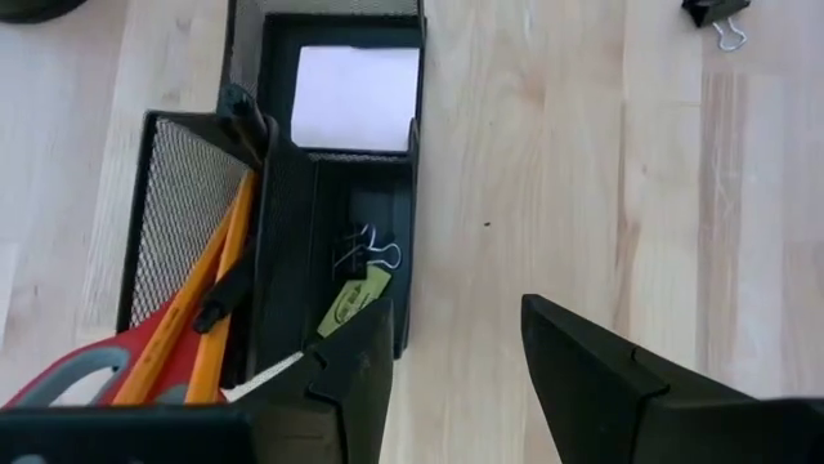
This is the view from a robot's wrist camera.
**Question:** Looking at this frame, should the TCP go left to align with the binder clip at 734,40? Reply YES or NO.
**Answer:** NO

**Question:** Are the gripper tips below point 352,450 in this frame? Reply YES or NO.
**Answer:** NO

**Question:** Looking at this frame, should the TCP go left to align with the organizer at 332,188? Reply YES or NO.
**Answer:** YES

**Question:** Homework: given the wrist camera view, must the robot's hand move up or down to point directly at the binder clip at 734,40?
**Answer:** up

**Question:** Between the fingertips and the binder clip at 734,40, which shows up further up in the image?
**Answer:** the binder clip at 734,40

